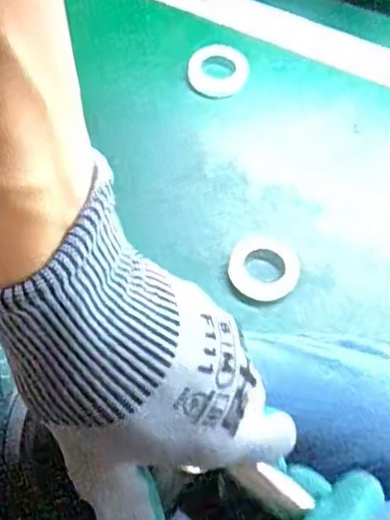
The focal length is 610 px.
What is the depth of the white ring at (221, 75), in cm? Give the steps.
Edge pixels: (186, 71), (249, 71)
Physical size ≈ 6.6 cm
Apparent size = 249 - 186 = 63 px
Depth = focal length * physical size / apparent size = 610 * 6.6 / 63 = 63.9 cm
